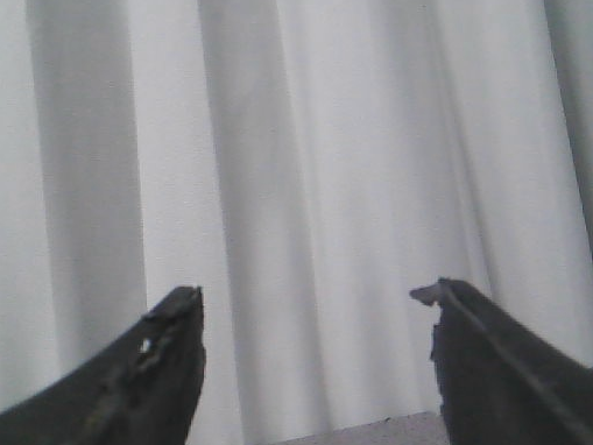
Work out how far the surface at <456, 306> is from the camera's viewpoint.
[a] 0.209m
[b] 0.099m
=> [b] 0.099m
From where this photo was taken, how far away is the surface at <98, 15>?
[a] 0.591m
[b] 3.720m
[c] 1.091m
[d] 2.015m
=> [a] 0.591m
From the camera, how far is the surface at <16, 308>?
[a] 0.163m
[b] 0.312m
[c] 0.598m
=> [c] 0.598m
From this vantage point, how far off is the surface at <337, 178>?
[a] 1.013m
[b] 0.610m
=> [b] 0.610m
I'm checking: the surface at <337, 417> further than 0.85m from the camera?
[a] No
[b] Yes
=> [a] No
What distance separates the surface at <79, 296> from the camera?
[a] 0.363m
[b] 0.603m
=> [b] 0.603m
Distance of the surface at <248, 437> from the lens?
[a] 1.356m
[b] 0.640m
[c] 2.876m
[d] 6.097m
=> [b] 0.640m
